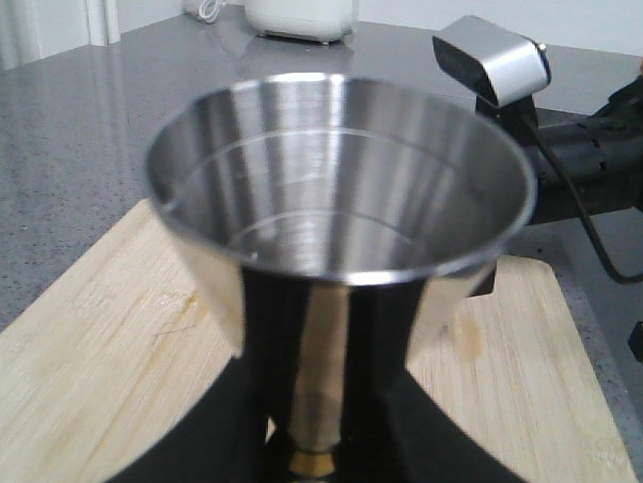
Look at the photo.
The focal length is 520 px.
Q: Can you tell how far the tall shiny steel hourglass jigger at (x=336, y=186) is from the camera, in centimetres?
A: roughly 11.2 cm
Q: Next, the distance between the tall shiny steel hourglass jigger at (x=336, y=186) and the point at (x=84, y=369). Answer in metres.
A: roughly 0.175 m
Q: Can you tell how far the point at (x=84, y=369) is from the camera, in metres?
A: roughly 0.233 m
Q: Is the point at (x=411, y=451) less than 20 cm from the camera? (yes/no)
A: yes
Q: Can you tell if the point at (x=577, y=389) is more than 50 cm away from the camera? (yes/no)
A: no
